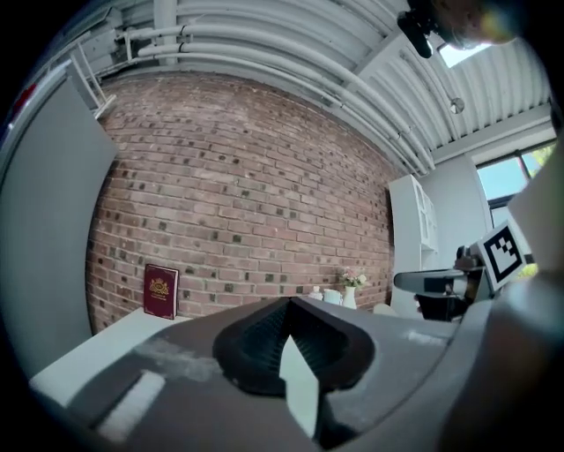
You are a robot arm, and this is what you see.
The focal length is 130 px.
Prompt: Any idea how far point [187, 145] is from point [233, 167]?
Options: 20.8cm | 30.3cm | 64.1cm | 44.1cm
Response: 30.3cm

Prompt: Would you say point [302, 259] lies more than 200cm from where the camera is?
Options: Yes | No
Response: No

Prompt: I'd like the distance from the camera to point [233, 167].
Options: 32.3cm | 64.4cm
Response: 64.4cm

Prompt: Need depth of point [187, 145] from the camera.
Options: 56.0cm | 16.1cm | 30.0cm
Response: 56.0cm

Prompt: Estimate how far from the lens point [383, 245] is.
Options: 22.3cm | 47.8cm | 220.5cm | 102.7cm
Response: 102.7cm

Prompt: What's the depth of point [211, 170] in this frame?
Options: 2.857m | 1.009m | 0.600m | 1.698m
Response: 0.600m

